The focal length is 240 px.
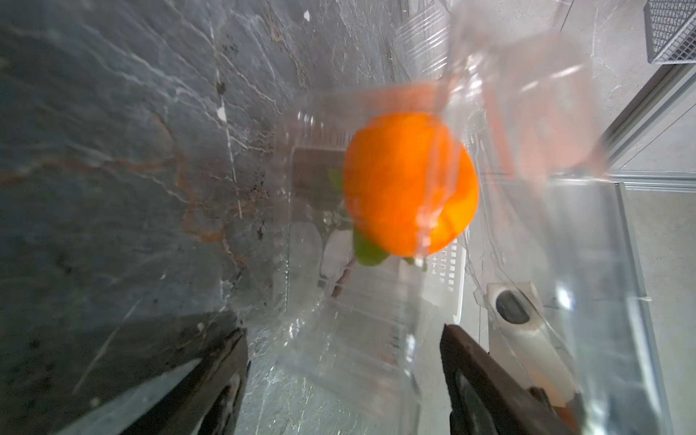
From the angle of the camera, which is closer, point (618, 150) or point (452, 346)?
point (452, 346)

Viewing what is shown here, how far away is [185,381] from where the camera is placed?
0.219ft

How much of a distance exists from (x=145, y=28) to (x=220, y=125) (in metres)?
0.028

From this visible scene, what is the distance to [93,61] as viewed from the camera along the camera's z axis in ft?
0.174

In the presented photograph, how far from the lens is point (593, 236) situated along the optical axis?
579 mm

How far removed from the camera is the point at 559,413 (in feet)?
0.440

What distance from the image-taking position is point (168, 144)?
2.69 inches

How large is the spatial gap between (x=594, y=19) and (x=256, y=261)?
552mm

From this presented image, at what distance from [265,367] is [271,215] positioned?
6.8cm

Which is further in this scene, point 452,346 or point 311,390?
point 311,390

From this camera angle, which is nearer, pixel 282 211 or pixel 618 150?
pixel 282 211

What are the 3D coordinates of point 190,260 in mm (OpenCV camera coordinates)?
(-49, 15, 77)

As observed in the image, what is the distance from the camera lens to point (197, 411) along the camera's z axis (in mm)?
64

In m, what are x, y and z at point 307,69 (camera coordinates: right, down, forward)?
(-0.021, -0.069, 0.129)

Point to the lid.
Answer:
(527, 112)

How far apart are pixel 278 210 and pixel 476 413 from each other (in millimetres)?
103

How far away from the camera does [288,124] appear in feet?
0.386

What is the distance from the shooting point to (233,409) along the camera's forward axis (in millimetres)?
84
